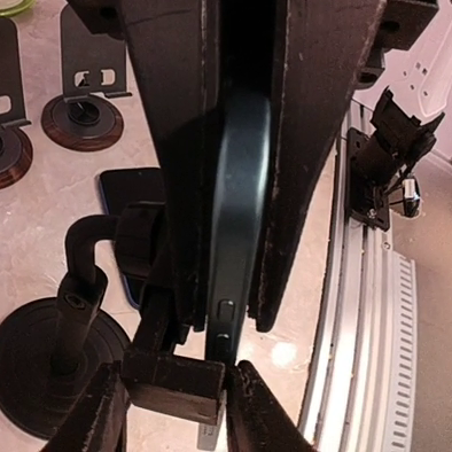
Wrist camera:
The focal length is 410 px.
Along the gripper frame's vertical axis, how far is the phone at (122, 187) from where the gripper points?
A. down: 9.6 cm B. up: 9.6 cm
A
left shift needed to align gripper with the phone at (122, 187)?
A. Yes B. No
A
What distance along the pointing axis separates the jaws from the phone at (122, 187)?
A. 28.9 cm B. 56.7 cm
A
